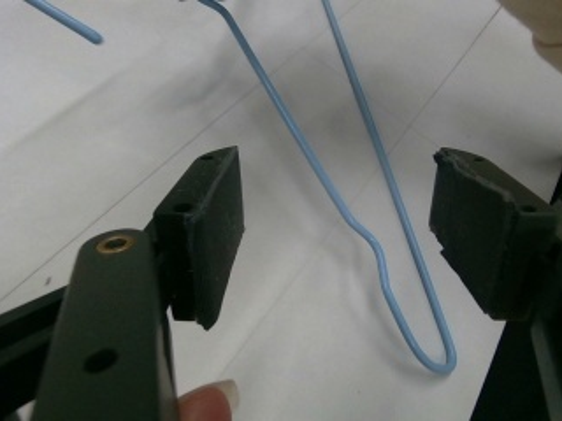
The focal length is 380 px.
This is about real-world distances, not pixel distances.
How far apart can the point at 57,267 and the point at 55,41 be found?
0.14 meters

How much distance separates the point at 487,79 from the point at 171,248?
0.30m

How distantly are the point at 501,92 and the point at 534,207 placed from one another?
25.8cm

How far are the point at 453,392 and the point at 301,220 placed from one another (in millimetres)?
116

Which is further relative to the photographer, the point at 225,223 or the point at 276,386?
the point at 276,386

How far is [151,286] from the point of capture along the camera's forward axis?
0.07 meters

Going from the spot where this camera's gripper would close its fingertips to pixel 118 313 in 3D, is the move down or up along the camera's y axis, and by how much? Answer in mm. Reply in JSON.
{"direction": "down", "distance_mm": 21}

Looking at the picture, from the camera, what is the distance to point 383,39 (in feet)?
0.93

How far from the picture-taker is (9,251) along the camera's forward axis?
17.7 centimetres

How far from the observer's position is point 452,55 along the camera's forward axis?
0.954 ft

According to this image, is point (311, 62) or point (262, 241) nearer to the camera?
point (262, 241)

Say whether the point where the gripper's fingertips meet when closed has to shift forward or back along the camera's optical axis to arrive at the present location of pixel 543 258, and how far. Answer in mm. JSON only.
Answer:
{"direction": "back", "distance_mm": 32}

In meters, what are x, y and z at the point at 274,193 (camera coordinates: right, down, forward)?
(-0.003, -0.009, 0.212)

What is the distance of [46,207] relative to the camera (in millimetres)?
188

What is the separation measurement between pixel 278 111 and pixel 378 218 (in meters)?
0.09

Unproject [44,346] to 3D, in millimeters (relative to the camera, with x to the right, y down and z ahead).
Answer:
(-41, 24, 69)

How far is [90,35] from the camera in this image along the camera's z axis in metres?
0.23

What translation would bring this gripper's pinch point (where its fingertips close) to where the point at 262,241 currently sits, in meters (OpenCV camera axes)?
(-0.023, 0.020, 0.092)

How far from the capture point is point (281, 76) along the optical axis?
0.25 m

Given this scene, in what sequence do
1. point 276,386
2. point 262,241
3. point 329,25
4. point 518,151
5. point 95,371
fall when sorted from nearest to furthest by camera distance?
point 95,371
point 276,386
point 262,241
point 518,151
point 329,25

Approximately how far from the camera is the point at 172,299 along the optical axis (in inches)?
3.40

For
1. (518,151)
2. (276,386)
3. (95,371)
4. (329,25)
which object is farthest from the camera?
(329,25)

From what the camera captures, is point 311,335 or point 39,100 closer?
point 311,335

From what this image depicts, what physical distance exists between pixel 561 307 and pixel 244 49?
0.24m

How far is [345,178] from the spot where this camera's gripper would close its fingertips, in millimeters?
121

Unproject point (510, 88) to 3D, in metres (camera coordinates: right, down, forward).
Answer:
(0.182, -0.097, 0.286)

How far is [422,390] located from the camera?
0.18m
